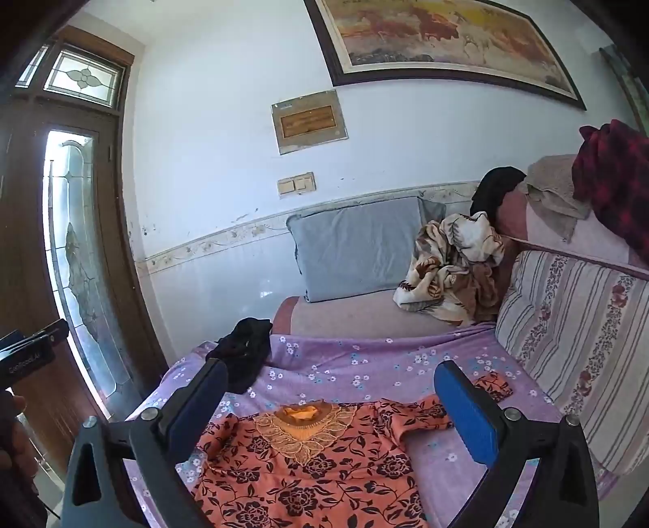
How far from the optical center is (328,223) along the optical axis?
0.976 metres

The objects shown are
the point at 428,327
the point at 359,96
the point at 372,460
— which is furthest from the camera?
the point at 359,96

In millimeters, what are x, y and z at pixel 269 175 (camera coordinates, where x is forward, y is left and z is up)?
(1029, 270, 502)

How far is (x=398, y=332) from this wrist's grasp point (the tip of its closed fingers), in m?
0.761

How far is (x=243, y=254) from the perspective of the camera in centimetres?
110.1

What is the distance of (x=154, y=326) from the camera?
1194 mm

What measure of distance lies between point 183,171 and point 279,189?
54.2cm

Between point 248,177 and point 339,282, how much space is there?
640mm

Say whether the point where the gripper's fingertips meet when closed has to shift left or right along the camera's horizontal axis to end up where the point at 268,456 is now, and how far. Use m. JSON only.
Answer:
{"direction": "left", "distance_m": 0.121}

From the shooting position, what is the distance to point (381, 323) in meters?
0.856

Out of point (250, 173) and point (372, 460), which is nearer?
point (372, 460)

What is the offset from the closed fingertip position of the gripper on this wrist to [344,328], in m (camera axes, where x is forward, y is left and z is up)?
(0.736, -0.056, -0.111)

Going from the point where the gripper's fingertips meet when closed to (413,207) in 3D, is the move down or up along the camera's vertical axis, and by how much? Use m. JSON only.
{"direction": "up", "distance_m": 0.366}

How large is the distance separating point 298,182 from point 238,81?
0.695 metres

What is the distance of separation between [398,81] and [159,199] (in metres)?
1.366

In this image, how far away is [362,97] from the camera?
3.026 ft

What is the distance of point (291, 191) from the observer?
1.047 meters

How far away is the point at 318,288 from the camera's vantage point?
98.7 centimetres

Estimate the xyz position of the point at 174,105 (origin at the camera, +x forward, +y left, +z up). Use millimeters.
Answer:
(912, 860, 1008)

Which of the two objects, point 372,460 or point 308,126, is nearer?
point 372,460

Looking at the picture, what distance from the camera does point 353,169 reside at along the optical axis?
1023 mm

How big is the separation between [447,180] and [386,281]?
0.590 m

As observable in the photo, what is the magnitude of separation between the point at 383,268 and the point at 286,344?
476 millimetres

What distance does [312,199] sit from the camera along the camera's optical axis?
3.460ft

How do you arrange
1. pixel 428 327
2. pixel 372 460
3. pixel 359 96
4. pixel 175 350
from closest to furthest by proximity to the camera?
pixel 372 460 → pixel 428 327 → pixel 359 96 → pixel 175 350

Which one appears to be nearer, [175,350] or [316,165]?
[316,165]

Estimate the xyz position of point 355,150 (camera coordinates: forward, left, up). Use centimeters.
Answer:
(99.9, -12.0, 60.9)
